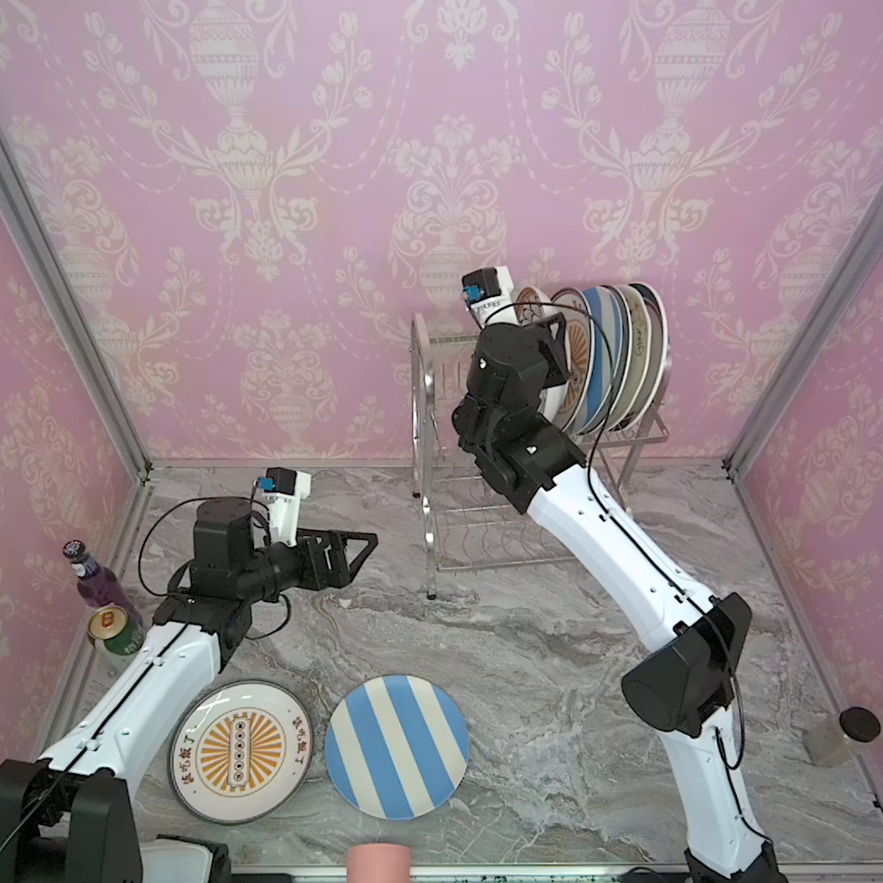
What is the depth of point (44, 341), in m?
0.96
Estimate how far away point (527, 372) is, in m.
0.56
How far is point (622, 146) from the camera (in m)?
0.83
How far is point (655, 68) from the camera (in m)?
0.76
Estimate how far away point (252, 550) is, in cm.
68.4
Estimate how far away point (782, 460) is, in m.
1.14
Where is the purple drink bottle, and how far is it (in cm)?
(98, 585), 89.3 cm
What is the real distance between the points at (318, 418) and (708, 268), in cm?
70.1
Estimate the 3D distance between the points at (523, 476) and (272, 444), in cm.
75.8
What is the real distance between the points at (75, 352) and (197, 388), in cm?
20.0
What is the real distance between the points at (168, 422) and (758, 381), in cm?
109.7
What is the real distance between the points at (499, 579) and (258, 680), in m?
0.43
